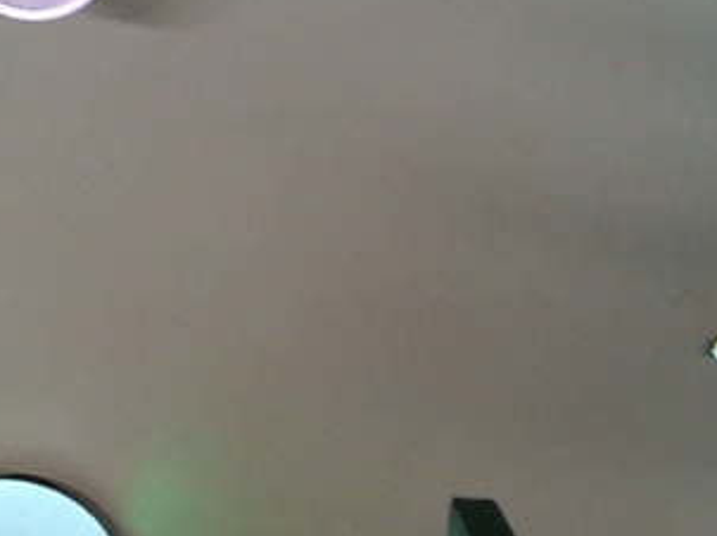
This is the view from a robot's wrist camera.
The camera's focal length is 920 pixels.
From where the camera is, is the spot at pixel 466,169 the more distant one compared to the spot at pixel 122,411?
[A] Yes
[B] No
B
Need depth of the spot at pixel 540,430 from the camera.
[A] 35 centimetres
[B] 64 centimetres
B
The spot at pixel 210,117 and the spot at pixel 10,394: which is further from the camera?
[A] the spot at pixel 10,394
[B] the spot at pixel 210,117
A
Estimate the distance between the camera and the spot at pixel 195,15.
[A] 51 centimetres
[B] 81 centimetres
A
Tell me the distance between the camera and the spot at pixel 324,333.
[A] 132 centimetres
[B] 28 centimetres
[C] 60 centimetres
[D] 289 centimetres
C
